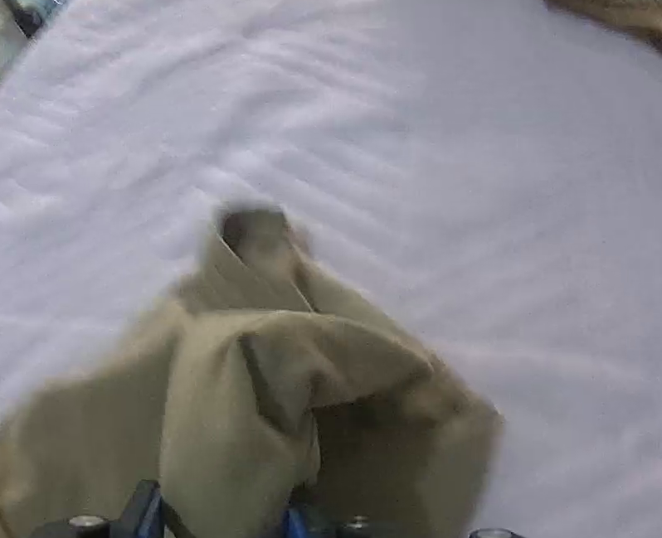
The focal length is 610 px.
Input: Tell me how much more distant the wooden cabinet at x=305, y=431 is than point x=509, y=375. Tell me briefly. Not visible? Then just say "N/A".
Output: N/A
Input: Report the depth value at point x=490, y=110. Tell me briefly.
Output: The camera is 358 millimeters from point x=490, y=110.
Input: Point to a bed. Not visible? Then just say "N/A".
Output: x=396, y=124
